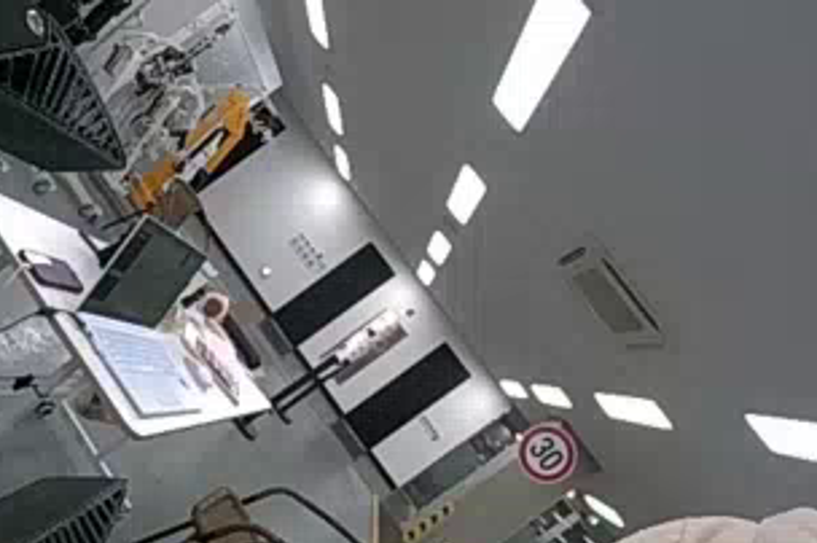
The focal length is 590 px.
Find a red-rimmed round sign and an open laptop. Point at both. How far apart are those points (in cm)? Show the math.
Red-rimmed round sign: at (546, 452), depth ≈ 458.3 cm
Open laptop: at (146, 270), depth ≈ 122.9 cm
Gap in the image plane ≈ 236.9 cm
Depth gap = 458.3 - 122.9 = 335.4 cm
Straight-line distance = sqrt(gap in the image plane^2 + depth gap^2) = sqrt(236.9^2 + 335.4^2) = 410.6 cm
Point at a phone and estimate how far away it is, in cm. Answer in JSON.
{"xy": [52, 270], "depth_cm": 114.5}
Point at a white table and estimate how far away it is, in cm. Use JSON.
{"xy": [205, 415], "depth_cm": 141.9}
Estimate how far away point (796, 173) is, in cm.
212.3
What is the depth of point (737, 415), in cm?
361.7
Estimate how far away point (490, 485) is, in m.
7.683
